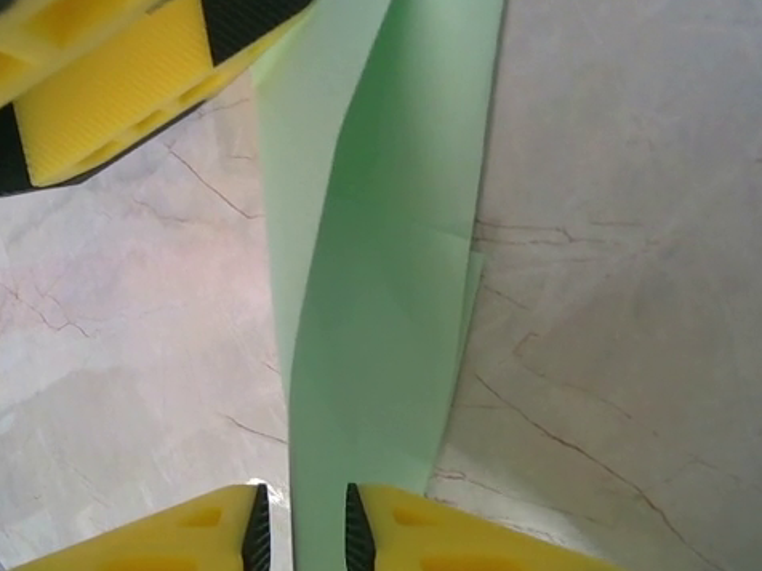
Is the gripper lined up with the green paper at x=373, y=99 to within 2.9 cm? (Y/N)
N
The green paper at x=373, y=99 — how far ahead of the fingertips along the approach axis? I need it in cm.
4.0
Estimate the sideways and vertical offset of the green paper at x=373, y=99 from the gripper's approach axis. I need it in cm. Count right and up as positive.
[1.1, 5.3]
